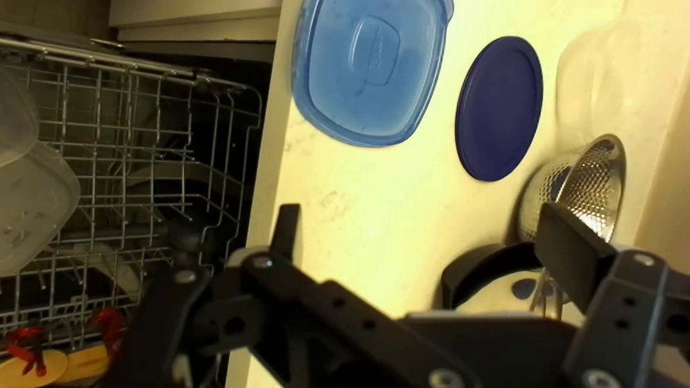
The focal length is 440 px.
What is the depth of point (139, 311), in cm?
9.7
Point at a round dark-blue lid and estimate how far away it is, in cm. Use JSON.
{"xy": [499, 108], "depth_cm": 55.0}
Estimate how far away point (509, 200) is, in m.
0.627
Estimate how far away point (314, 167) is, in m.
0.395
